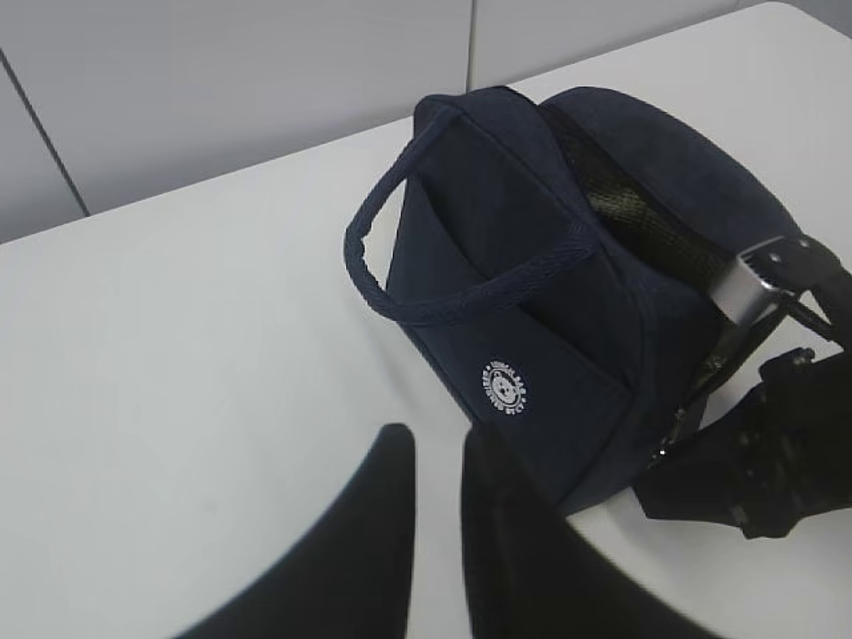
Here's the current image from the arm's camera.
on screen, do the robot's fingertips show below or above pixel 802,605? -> above
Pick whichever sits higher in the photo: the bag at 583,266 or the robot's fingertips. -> the bag at 583,266
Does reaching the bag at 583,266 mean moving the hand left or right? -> right
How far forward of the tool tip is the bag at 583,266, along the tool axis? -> 0.168 metres
